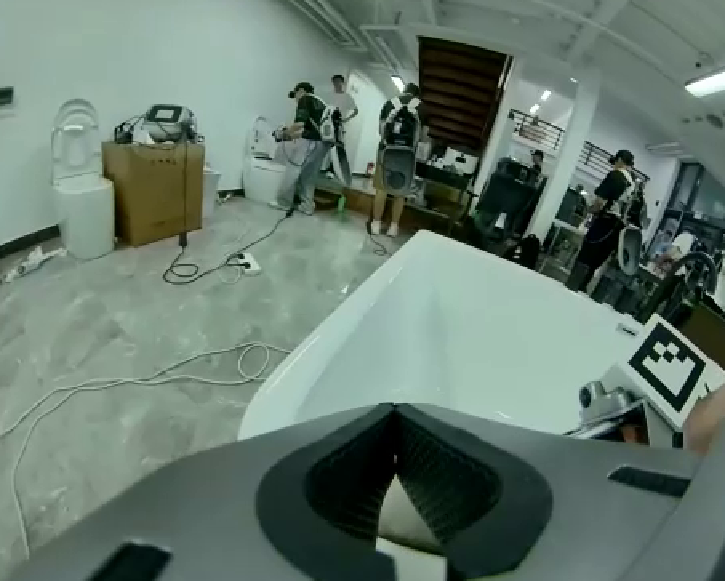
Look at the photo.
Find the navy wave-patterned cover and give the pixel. I'd need a view that shows the navy wave-patterned cover, and this one doesn't.
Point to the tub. (485, 328)
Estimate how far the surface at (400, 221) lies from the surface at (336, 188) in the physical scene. Just about 3.4 feet.
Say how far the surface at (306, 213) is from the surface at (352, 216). Roughly 1.9 feet in a straight line.
